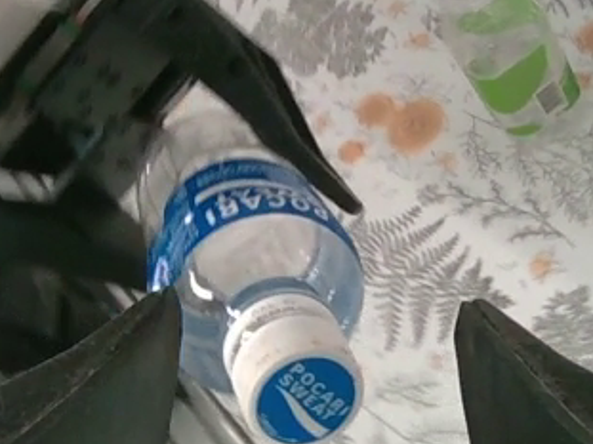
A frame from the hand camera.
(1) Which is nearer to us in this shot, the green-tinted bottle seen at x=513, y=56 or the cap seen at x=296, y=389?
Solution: The cap is nearer the lens.
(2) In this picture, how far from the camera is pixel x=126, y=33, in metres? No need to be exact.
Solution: That's 0.24 metres.
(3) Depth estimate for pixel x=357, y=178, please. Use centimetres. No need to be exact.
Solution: Maybe 58 centimetres.
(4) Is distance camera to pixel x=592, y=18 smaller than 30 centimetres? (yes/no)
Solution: No.
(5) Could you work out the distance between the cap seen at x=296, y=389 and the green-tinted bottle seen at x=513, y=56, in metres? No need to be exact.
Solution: That's roughly 0.31 metres.
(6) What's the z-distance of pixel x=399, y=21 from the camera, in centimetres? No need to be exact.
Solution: It's about 62 centimetres away.
